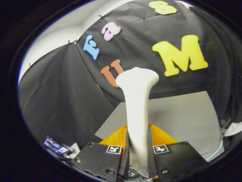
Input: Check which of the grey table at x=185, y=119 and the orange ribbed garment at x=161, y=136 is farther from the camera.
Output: The grey table lies farther out.
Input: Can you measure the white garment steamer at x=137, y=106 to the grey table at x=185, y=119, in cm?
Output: My estimate is 22.7 centimeters.
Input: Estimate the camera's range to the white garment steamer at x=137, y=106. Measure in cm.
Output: It's 12.9 centimeters away.
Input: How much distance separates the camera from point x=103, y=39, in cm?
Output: Looks like 63.8 centimeters.
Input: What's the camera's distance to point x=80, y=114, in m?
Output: Close to 0.925 meters.
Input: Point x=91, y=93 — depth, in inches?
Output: I'd say 40.1 inches.
